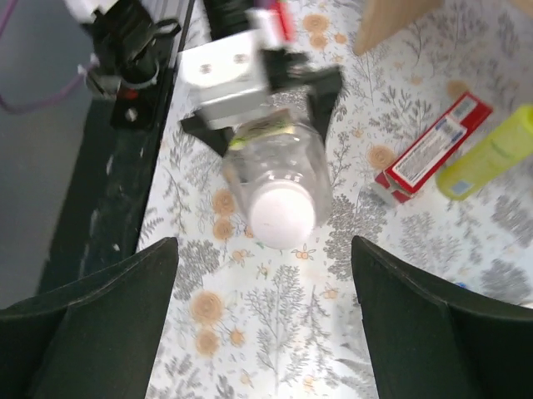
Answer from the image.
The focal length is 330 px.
(1) If this image were projected onto a thin screen and watched from behind the screen, would the yellow squeeze bottle at 508,145 appear to the right or left of the wide white cap at 281,216?
Solution: left
(2) Starting at the wide white cap at 281,216 and applying the offset to the yellow squeeze bottle at 508,145 twice, on which side of the yellow squeeze bottle at 508,145 do you land, right or left?
Solution: right
(3) Suppose a cable pulls the yellow squeeze bottle at 508,145 and the wide white cap at 281,216 toward the lens at the same speed. Does the yellow squeeze bottle at 508,145 arrive first?
Solution: no
(4) Would a camera move just long enough to touch the wide white cap at 281,216 be too short to touch the yellow squeeze bottle at 508,145?
Solution: yes
